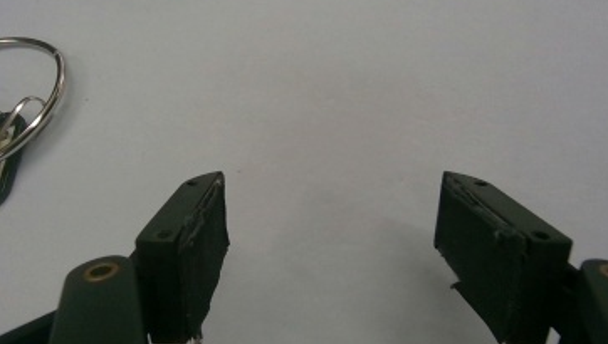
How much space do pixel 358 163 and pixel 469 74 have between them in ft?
0.203

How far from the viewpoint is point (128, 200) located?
0.139 meters

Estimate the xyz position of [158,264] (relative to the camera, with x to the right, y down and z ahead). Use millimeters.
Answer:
(-25, 16, 62)

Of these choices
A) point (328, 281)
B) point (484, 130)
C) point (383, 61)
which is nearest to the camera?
point (328, 281)

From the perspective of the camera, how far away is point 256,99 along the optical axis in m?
0.156

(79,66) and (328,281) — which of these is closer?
(328,281)

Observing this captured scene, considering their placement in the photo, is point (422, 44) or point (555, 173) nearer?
point (555, 173)

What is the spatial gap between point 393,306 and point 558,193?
0.069 m

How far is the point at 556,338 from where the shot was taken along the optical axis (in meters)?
0.104

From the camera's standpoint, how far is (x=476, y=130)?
5.47 inches

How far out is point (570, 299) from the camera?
65mm

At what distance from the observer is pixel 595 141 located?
0.132 meters

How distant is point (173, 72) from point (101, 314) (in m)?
0.136

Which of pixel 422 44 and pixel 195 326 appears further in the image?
pixel 422 44

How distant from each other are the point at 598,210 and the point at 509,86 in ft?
0.183

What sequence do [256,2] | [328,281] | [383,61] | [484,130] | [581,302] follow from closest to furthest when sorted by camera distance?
[581,302] < [328,281] < [484,130] < [383,61] < [256,2]

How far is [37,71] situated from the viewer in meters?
0.178

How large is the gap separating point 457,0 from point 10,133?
0.208 meters

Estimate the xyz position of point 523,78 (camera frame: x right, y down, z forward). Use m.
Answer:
(0.088, -0.038, 0.148)

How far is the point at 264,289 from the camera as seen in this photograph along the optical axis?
119 millimetres

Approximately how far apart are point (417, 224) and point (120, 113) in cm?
13.2

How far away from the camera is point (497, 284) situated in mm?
73

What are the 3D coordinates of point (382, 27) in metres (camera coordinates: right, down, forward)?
(0.036, -0.066, 0.168)
